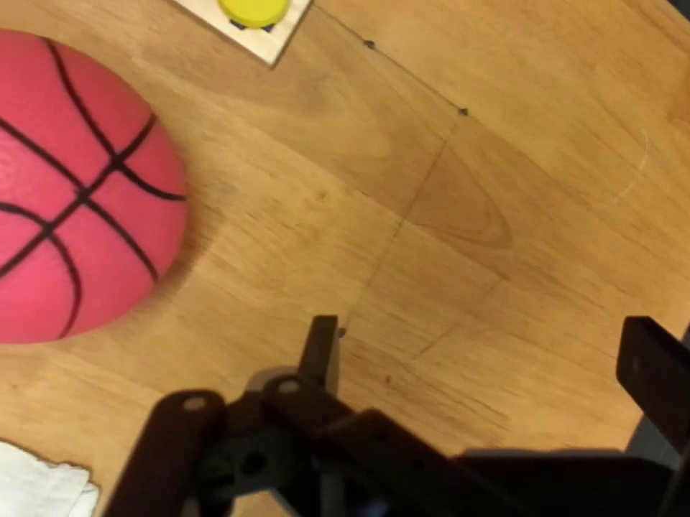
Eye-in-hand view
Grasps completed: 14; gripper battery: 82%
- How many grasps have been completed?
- 14 grasps have been completed.
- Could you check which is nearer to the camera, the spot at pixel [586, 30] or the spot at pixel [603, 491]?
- The spot at pixel [603, 491].
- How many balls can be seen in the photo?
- Just one
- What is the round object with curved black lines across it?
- It is a ball marked like a basketball.
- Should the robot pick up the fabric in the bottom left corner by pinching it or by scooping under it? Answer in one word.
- Pinching
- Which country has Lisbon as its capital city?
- Lisbon is the capital of Portugal.
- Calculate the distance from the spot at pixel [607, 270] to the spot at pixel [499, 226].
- 89 mm.
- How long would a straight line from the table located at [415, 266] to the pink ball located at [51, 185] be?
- 203 mm.
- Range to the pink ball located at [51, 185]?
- 173 mm.
